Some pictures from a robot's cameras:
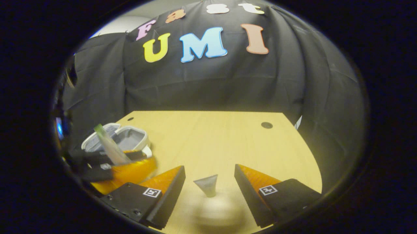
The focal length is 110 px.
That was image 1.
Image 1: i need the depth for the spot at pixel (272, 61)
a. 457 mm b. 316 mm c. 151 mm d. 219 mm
a.
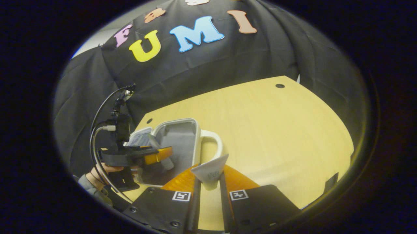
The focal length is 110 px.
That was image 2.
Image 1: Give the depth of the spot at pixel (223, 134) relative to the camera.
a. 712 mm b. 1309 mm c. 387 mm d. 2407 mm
c.
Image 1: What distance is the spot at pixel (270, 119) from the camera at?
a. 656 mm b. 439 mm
b.
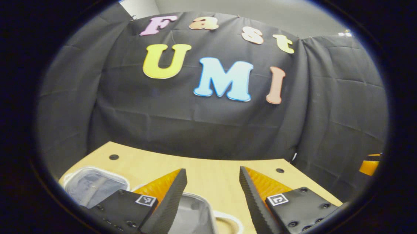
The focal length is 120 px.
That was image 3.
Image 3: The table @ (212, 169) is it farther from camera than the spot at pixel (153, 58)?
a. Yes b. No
b.
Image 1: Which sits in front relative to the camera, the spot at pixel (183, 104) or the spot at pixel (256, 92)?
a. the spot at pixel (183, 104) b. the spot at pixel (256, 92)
b.
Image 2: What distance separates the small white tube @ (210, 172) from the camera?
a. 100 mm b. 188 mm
a.
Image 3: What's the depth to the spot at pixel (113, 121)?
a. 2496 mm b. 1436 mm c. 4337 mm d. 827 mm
d.
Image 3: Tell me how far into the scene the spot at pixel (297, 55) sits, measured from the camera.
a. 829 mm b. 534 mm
a.
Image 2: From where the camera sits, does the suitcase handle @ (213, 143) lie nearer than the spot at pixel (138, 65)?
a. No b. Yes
b.
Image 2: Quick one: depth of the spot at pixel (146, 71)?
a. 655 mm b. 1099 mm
a.
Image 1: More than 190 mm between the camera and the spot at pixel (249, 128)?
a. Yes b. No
a.
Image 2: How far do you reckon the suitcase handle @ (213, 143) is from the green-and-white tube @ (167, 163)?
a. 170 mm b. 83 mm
a.
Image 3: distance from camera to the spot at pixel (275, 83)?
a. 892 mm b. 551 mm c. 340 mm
a.
